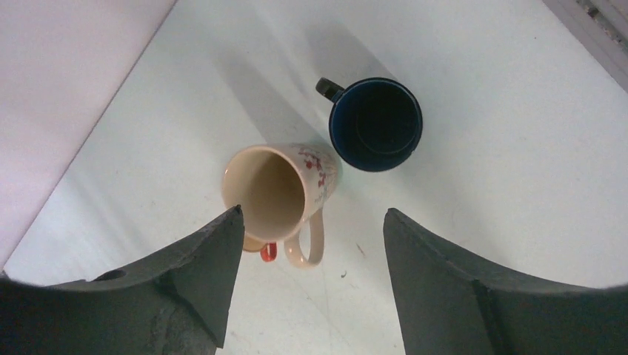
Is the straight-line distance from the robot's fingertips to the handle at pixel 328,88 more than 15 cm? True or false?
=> True
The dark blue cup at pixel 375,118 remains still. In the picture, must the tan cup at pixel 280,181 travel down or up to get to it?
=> up
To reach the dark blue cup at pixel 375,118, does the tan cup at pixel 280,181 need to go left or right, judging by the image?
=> right
